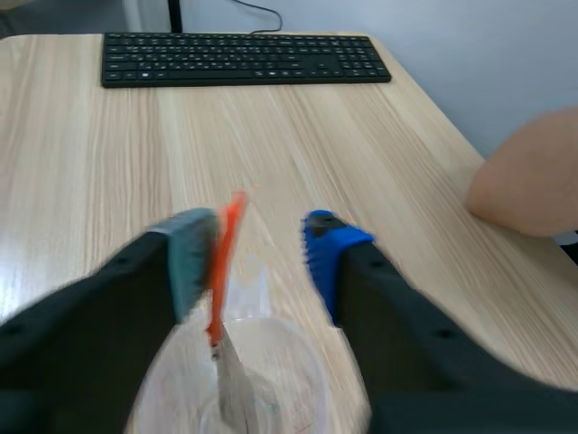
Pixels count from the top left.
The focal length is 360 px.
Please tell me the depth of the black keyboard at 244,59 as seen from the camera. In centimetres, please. ~51.3 centimeters.
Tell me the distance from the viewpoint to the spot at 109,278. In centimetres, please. ~7.6 centimeters.
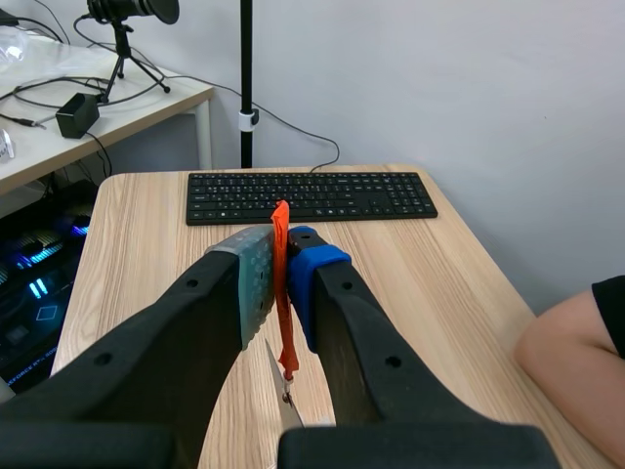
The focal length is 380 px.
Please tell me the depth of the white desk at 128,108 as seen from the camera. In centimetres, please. ~79.0 centimeters.
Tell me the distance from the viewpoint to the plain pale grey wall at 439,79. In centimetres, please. ~66.7 centimeters.
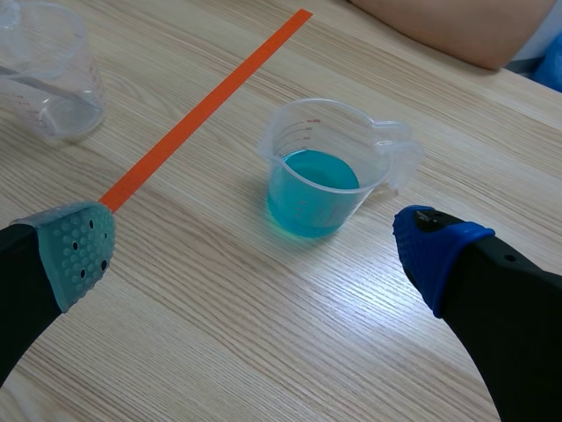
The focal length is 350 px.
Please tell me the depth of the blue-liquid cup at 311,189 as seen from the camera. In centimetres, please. ~24.1 centimeters.
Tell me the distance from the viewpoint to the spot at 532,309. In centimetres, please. ~6.5 centimeters.
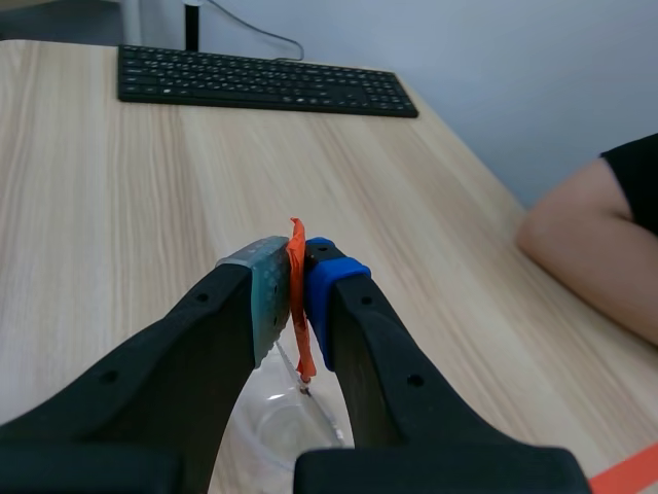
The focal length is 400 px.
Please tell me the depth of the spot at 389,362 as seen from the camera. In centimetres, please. ~7.0 centimeters.
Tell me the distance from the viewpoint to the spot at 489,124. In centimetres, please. ~72.9 centimeters.
